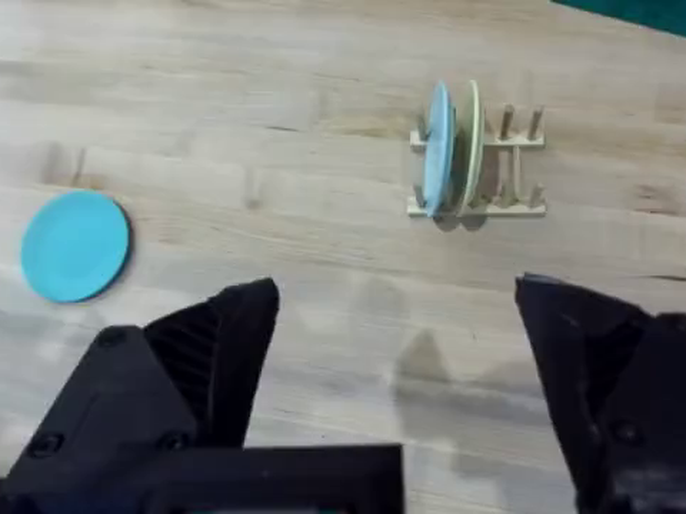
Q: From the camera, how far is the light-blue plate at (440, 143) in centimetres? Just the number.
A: 40.8
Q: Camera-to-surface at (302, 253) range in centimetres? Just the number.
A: 51.3
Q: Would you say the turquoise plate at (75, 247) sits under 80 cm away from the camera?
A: Yes.
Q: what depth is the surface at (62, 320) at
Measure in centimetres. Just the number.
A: 54.9
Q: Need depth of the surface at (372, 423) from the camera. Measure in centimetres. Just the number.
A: 46.6
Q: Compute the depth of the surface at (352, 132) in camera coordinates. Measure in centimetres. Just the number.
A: 52.9
